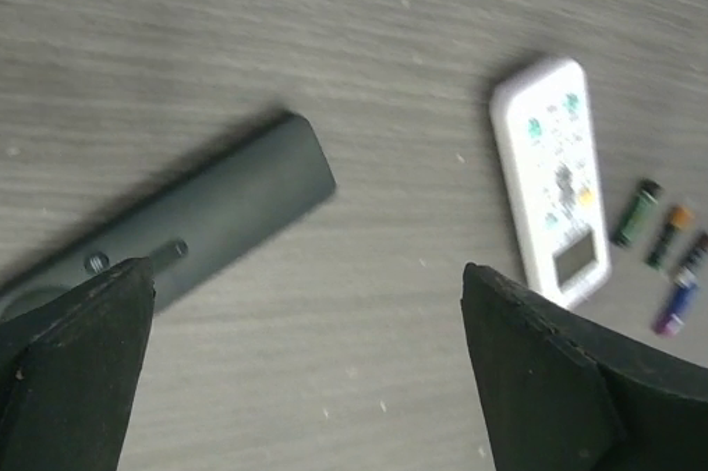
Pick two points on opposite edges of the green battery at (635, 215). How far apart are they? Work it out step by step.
True span ≈ 4.2 cm
Edge pixels: (620, 245), (654, 181)
Apparent span = sqrt((654 - 620)^2 + (245 - 181)^2) = 72 px
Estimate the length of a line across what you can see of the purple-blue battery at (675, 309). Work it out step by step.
True span ≈ 4.7 cm
Edge pixels: (664, 335), (692, 273)
Apparent span = sqrt((692 - 664)^2 + (335 - 273)^2) = 68 px
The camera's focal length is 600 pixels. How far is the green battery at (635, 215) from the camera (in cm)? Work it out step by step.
Depth = focal length * true span / apparent span = 600 * 4.2 / 72 = 35.0 cm
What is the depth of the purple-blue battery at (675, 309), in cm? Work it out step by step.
Depth = focal length * true span / apparent span = 600 * 4.7 / 68 = 41.5 cm
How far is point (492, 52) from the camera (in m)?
0.274
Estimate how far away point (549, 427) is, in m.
0.095
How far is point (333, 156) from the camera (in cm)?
25.0
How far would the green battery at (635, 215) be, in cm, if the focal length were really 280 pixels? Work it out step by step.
Depth = focal length * true span / apparent span = 280 * 4.2 / 72 = 16.3 cm
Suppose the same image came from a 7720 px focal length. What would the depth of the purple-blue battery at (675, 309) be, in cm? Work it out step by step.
Depth = focal length * true span / apparent span = 7720 * 4.7 / 68 = 533.6 cm
